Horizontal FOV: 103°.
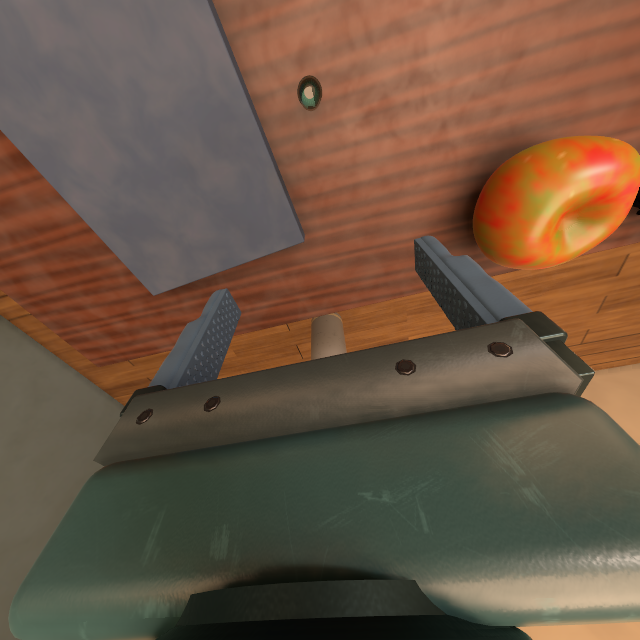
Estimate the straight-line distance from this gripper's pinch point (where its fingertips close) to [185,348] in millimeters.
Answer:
80

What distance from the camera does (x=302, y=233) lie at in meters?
0.35

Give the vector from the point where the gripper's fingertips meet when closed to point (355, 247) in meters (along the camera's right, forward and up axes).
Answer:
(0.055, 0.235, 0.087)

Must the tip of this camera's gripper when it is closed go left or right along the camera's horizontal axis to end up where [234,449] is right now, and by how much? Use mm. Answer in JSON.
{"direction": "left", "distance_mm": 18}

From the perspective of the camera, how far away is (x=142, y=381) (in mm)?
1785

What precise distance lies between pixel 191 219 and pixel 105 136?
10.9 cm

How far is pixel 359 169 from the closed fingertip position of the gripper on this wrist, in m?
0.24

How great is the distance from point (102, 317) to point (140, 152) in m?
0.32

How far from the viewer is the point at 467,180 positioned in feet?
1.09

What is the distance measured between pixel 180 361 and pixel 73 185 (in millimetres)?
355

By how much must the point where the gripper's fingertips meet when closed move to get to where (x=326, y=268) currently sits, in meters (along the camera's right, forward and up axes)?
(0.011, 0.257, 0.059)

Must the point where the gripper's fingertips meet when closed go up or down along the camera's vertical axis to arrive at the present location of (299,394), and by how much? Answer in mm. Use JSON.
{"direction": "down", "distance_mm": 43}

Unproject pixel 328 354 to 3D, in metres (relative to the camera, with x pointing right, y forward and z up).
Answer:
(0.025, 0.727, -0.100)

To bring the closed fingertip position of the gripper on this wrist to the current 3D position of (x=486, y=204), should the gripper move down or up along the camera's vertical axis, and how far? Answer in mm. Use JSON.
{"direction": "up", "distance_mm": 107}

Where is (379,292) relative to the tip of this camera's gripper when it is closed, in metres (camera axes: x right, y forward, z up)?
(0.104, 0.288, 0.024)

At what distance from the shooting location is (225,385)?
0.07 metres

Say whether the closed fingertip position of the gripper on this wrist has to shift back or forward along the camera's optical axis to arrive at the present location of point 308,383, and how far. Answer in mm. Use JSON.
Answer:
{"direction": "back", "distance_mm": 88}

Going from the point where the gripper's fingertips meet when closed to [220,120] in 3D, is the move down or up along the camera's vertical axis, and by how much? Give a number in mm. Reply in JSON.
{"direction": "up", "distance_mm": 187}

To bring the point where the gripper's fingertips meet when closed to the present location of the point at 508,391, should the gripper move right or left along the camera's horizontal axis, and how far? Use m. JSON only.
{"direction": "right", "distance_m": 0.037}

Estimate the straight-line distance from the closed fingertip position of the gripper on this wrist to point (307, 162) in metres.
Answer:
0.24
